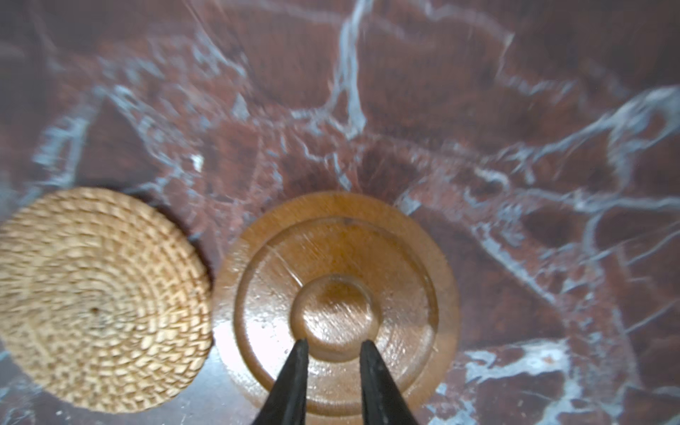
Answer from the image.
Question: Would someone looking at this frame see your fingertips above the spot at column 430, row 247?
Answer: no

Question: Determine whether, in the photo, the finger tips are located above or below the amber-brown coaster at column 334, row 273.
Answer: below

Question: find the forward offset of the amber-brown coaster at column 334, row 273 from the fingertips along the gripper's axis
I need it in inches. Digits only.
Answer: 0.8

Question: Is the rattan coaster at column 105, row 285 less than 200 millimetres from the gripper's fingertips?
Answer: yes

